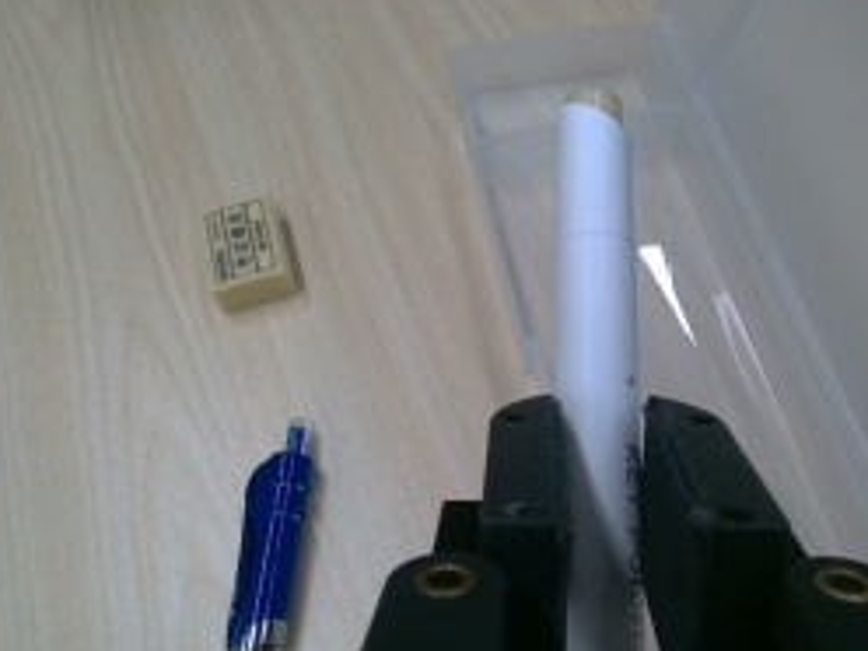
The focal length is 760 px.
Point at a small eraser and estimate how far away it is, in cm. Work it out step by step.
Position in the image: (253, 278)
Edge pixels: (207, 263), (286, 245)
Size in pixels = √((286 − 207)² + (263 − 245)²) = 81 px
Actual size ≈ 2.3 cm
Distance from the camera = focal length × actual size / size in pixels = 760 × 2.3 / 81 = 21.6 cm
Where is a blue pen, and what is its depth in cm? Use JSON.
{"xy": [281, 481], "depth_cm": 19.6}
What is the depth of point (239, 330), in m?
0.227
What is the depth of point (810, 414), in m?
0.215
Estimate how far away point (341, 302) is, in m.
0.232
